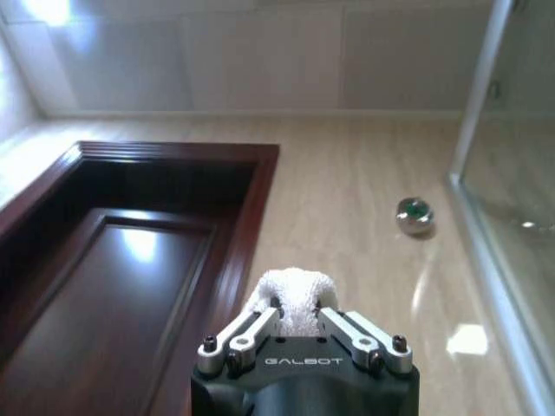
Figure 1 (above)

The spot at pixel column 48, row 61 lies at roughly 128 cm from the camera.
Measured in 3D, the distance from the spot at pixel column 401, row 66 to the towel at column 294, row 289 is 103 cm.
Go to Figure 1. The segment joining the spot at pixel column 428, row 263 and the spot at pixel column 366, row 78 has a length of 63 cm.
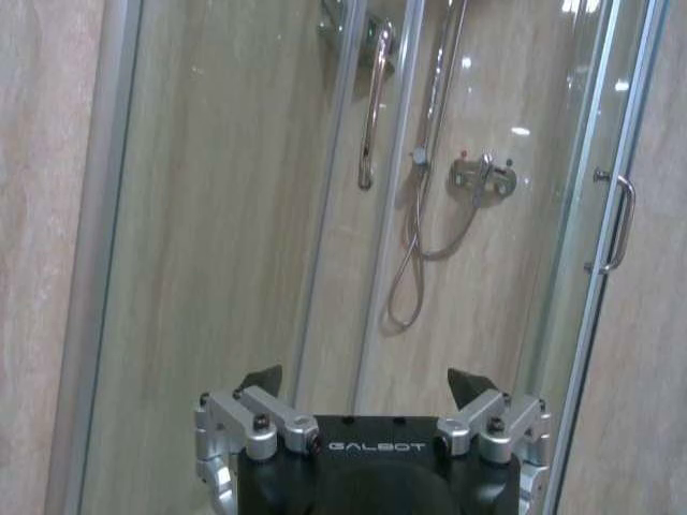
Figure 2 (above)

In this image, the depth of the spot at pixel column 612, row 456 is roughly 102 cm.
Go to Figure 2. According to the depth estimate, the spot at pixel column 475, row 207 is 114 cm from the camera.
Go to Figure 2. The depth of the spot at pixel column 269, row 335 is 113 cm.
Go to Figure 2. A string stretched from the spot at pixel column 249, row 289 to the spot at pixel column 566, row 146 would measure 100 cm.
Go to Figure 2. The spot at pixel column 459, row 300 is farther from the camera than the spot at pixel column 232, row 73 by 55 cm.
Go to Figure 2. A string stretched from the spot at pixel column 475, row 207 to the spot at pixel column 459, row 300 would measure 24 cm.
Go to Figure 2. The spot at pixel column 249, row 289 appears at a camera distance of 92 cm.
